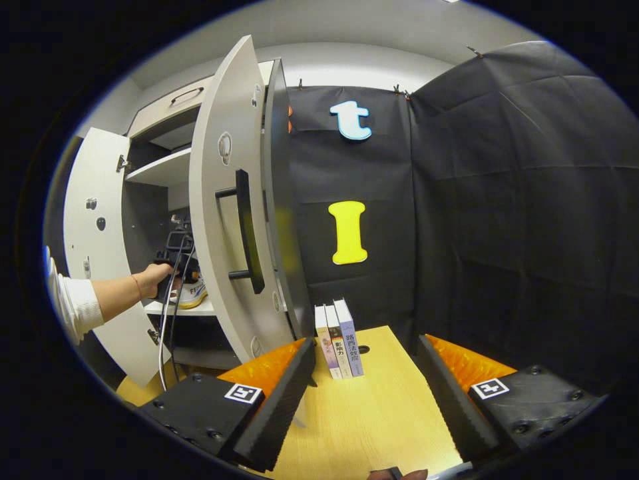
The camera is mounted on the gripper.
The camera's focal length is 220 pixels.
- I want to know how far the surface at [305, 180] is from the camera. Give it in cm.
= 94.7
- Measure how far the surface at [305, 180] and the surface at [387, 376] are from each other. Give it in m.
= 0.936
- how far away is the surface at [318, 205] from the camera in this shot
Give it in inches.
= 38.0
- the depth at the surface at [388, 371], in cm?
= 53.0
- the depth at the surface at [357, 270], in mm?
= 1015
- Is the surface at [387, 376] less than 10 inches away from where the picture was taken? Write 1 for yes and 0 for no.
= 0
